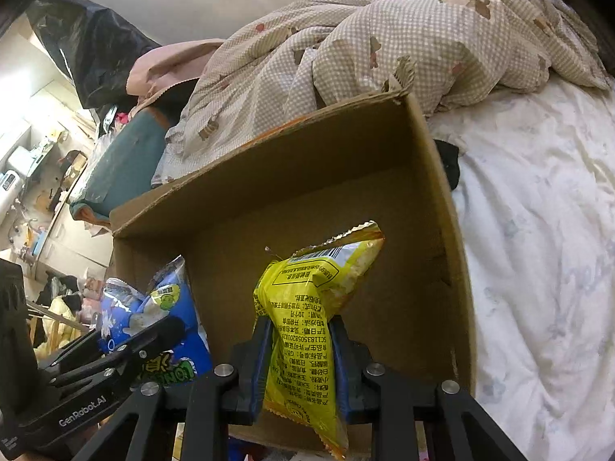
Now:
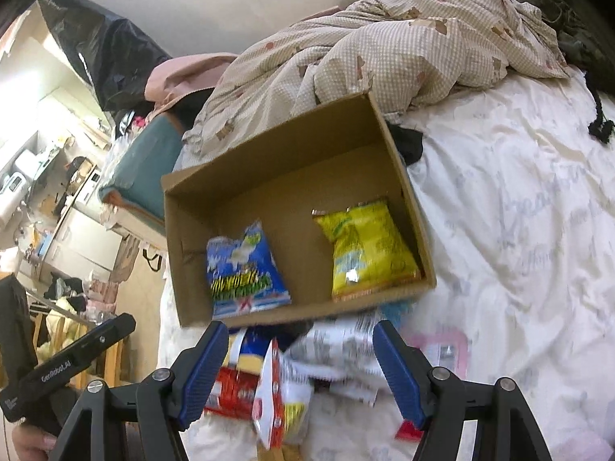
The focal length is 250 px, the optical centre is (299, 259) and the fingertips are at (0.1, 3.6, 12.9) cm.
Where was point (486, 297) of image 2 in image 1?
[518, 401]
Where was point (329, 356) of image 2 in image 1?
out of view
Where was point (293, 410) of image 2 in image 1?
out of view
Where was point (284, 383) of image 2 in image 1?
out of view
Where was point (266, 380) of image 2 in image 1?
out of view
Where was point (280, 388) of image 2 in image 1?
out of view
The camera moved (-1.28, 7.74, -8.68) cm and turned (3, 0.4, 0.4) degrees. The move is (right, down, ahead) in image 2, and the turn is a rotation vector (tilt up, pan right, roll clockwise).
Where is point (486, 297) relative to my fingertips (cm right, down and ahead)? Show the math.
In image 1: (518, 401)
Lens distortion: too large to triangulate
Estimated depth: about 19.4 cm
Right of the camera: about 18.5 cm
Down from the camera: about 3.8 cm
From the fingertips = (right, down, depth) - fingertips = (18.5, 3.8, 19.4) - (0.1, 3.6, 12.9) = (18.4, 0.2, 6.5) cm
Between the fingers? no
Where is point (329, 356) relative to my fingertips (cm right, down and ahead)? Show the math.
In image 1: out of view, so can't triangulate
Estimated depth: about 19.6 cm
Right of the camera: about 2.5 cm
Down from the camera: about 8.0 cm
From the fingertips = (right, down, depth) - fingertips = (2.5, 8.0, 19.6) - (0.1, 3.6, 12.9) = (2.4, 4.4, 6.7) cm
Between the fingers? no
